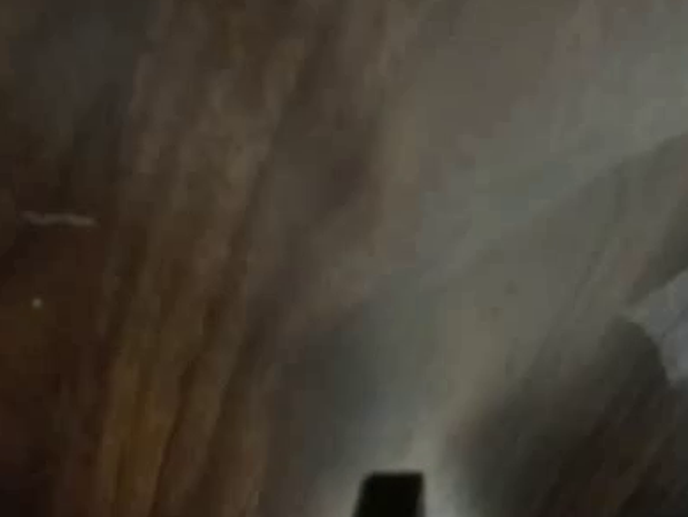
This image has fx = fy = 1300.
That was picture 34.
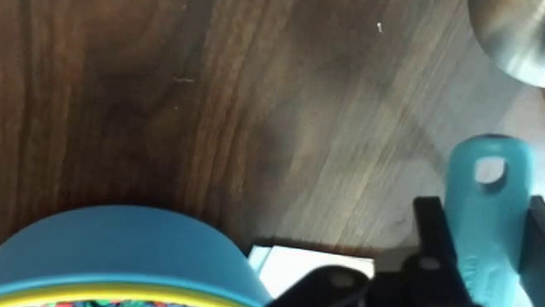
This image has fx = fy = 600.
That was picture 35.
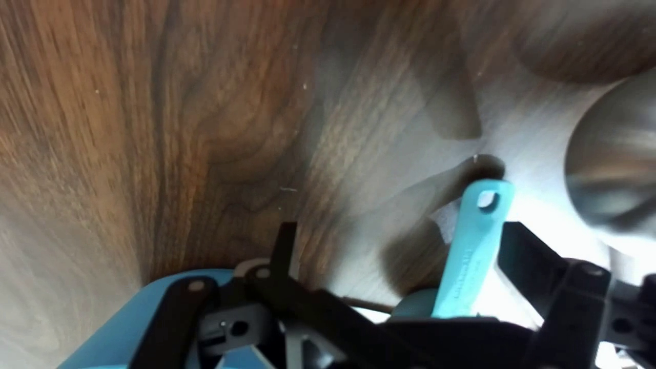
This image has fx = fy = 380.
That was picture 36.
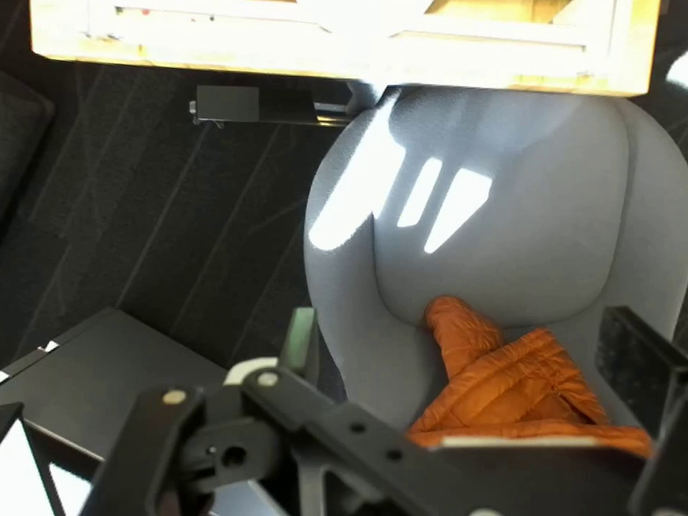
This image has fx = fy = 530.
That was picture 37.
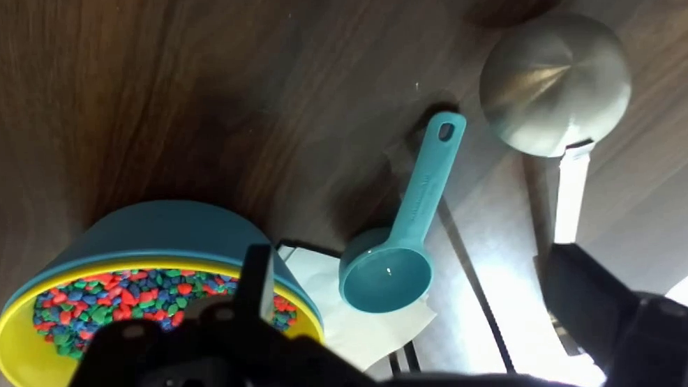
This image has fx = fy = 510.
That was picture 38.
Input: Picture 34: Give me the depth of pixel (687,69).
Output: 5.9 in
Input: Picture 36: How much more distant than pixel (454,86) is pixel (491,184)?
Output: 1.2 in
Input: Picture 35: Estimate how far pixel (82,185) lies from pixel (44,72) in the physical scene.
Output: 2.4 in
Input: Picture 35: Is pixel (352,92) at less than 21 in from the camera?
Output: yes
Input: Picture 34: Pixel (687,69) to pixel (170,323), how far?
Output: 2.9 in
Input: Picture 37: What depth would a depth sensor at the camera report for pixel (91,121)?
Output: 50.0 in
